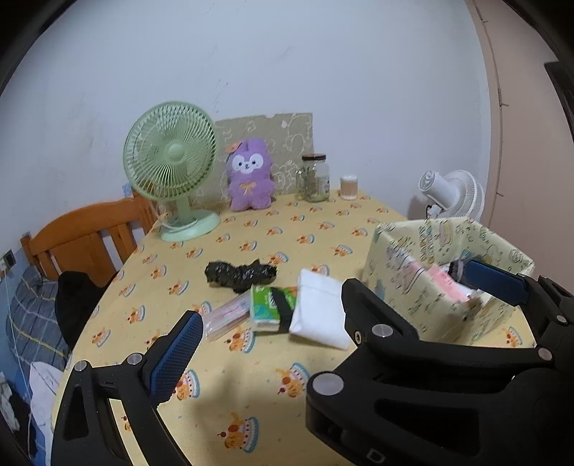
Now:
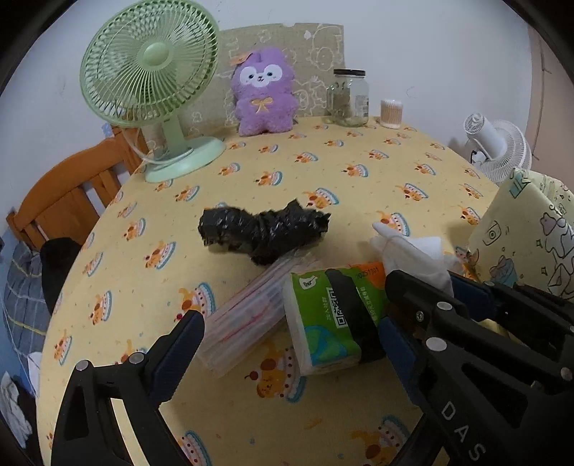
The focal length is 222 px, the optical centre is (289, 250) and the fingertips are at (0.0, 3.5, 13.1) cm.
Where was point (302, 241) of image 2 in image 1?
[260, 280]
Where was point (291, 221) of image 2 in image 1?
[254, 270]
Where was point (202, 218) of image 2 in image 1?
[207, 267]
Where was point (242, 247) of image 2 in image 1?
[228, 283]
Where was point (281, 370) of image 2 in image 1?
[242, 338]
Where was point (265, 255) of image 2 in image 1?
[240, 288]
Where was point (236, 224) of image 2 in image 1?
[225, 270]
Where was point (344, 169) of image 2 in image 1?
[298, 238]
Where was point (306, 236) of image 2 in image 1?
[262, 278]
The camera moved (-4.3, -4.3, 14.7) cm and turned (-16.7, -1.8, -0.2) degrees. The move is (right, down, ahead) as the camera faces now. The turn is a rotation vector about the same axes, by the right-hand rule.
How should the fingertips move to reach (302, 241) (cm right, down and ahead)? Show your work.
In image 1: (260, 280)
Lens distortion: small
Corrected for the turn = (260, 280) rotated by (16.7, 1.8, 0.2) degrees = (267, 215)
Disparity in x = 267 − 302 = -35 px
Pixels from centre = 267 − 289 = -22 px
Depth = (focal length × move right − pixels from centre × move ahead) / disparity = (222 × (-4.3) − (-22) × 14.7) / (-35) = (-954.6 − (-323.4)) / (-35) = -631.2 / (-35) = 18.0 cm
Right of the camera = (x − centre x) × depth / focal length = (302 − 289) × 18.0 / 222 = 1.1 cm
Down from the camera = (y − centre y) × depth / focal length = (241 − 250) × 18.0 / 222 = -0.7 cm
From the fingertips = (right, down, depth) − fingertips = (1.1, -0.7, 18.0) − (0.0, 3.5, 13.1) = (1.1, -4.2, 4.9) cm
Is that point where the fingertips would close? no
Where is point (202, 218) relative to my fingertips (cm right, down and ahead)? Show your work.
In image 1: (207, 267)
Lens distortion: too large to triangulate
Depth ≈ 15.8 cm
Right of the camera ≈ -6.6 cm
Down from the camera ≈ -2.4 cm
From the fingertips = (right, down, depth) − fingertips = (-6.6, -2.4, 15.8) − (0.0, 3.5, 13.1) = (-6.6, -5.9, 2.7) cm
Is that point where the fingertips would close? no
